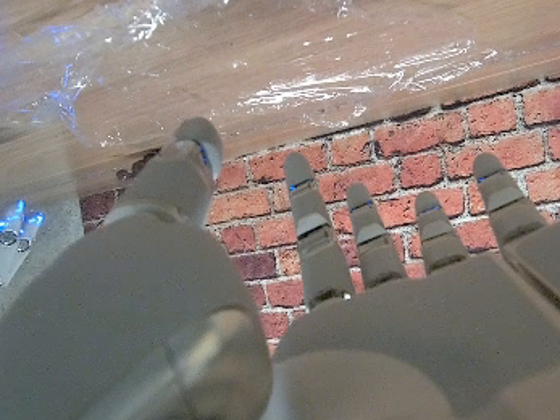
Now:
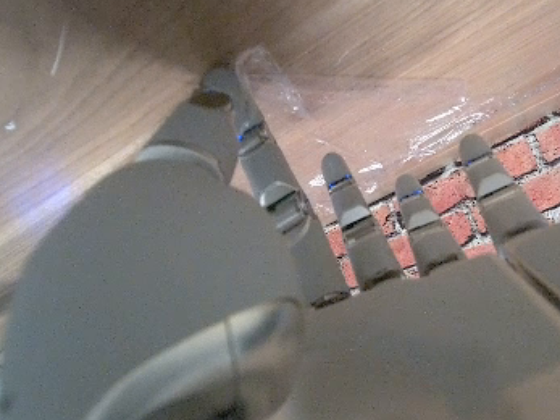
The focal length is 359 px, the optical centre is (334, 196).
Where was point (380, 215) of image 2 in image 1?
[358, 142]
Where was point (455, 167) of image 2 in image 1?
[441, 110]
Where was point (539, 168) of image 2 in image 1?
[517, 129]
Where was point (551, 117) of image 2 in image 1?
[542, 81]
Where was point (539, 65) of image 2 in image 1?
[545, 23]
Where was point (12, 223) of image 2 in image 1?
[6, 54]
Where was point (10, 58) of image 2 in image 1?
out of view
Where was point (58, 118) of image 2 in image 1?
out of view
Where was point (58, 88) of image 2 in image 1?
out of view
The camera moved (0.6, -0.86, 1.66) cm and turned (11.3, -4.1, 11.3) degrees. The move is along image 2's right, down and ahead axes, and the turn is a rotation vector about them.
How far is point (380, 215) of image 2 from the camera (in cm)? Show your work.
Same point in image 1: (358, 142)
Lens distortion: small
Corrected for the turn = (358, 142) rotated by (-11.3, 4.1, -11.3) degrees = (379, 207)
Disparity in y = 207 - 215 = -8 px, too small to triangulate
Depth: about 74.6 cm
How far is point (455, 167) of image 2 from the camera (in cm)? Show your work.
Same point in image 1: (441, 110)
Lens distortion: small, but non-square pixels can throw off triangulation
Depth: about 70.6 cm
